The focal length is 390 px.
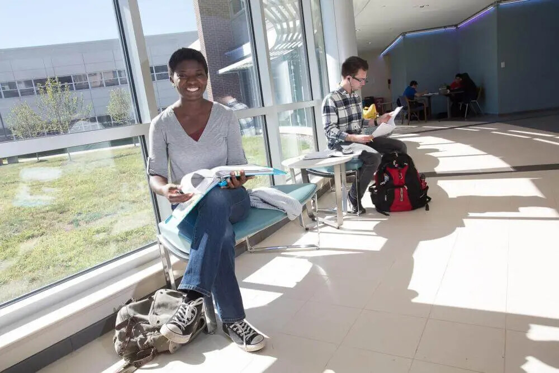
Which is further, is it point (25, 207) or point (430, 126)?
point (430, 126)

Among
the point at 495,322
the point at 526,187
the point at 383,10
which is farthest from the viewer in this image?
the point at 383,10

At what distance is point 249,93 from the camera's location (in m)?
3.60

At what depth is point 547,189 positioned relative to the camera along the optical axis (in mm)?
3533

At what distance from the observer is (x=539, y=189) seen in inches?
140

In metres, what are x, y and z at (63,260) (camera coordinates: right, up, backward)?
(-1.15, -0.40, -2.07)

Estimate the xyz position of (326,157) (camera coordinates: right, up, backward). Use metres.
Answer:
(0.38, 0.23, -3.17)

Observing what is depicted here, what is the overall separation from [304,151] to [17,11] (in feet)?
11.0

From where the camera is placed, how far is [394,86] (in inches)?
611

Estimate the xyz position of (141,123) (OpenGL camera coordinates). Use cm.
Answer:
(-83, 38, -234)

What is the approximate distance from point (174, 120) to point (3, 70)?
814 millimetres

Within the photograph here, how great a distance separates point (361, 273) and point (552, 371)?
1.08 meters

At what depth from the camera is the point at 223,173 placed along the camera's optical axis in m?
1.77

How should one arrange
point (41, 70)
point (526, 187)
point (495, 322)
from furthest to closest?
point (526, 187) > point (41, 70) > point (495, 322)

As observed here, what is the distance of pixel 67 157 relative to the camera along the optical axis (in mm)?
2066

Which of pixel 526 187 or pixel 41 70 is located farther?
pixel 526 187

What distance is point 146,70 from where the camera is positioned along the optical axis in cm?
235

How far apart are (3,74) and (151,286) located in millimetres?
1311

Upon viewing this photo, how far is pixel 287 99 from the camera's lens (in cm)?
419

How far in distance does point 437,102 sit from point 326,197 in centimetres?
1039

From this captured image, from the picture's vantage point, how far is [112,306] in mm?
2053

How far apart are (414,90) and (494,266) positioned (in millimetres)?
9996
